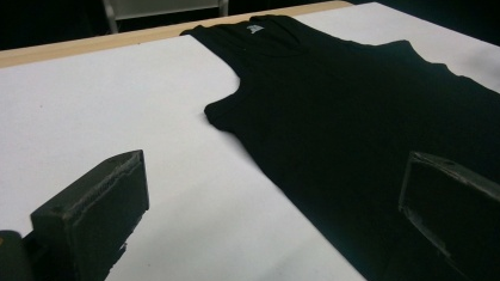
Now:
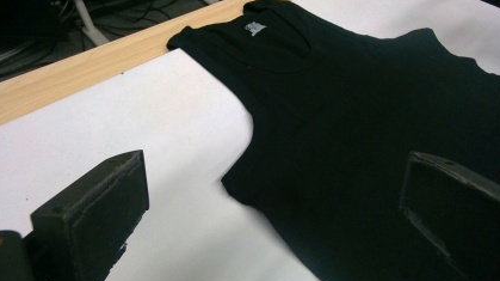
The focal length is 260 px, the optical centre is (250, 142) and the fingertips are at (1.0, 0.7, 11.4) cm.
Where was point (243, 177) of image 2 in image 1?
[223, 111]
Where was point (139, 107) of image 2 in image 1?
[147, 63]
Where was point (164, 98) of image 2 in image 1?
[169, 61]
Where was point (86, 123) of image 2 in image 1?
[101, 68]
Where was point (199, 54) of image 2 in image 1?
[205, 39]
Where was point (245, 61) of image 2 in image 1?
[242, 46]
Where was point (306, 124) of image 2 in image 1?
[286, 88]
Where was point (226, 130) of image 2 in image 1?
[216, 84]
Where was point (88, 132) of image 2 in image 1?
[101, 73]
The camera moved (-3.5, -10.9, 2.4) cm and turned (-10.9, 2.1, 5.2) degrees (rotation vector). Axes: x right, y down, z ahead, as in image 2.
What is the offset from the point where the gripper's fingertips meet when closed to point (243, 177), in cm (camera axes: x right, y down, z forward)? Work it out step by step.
In image 1: (223, 111)
Lens distortion: small
With the camera's turn undone = (223, 111) rotated by (10.9, -2.1, -5.2) degrees = (207, 62)
Parallax in y = 62 - 177 = -115 px
Pixels from centre = 62 - 142 = -80 px
Depth = (focal length * move down - pixels from centre * move ahead) / parallax = (260 * (-10.9) - (-80) * 2.4) / (-115) = (-2834 - (-192)) / (-115) = -2642 / (-115) = 23.0 cm
Right of the camera = (x - centre x) * depth / focal length = (243 - 250) * 23.0 / 260 = -0.6 cm
Down from the camera = (y - centre y) * depth / focal length = (177 - 142) * 23.0 / 260 = 3.1 cm
From the fingertips = (right, down, depth) - fingertips = (-0.6, 3.1, 23.0) - (1.0, 0.7, 11.4) = (-1.6, 2.4, 11.6) cm
Between the fingers? no
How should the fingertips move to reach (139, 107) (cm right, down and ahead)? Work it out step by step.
In image 1: (147, 63)
Lens distortion: small
With the camera's turn undone = (147, 63) rotated by (10.9, -2.1, -5.2) degrees = (117, 15)
Parallax in y = 15 - 107 = -92 px
Pixels from centre = 15 - 142 = -127 px
Depth = (focal length * move down - pixels from centre * move ahead) / parallax = (260 * (-10.9) - (-127) * 2.4) / (-92) = (-2834 - (-304.8)) / (-92) = -2529.2 / (-92) = 27.5 cm
Right of the camera ~ -11.8 cm
Down from the camera ~ -3.8 cm
From the fingertips = (right, down, depth) - fingertips = (-11.8, -3.8, 27.5) - (1.0, 0.7, 11.4) = (-12.8, -4.5, 16.1) cm
Between the fingers? no
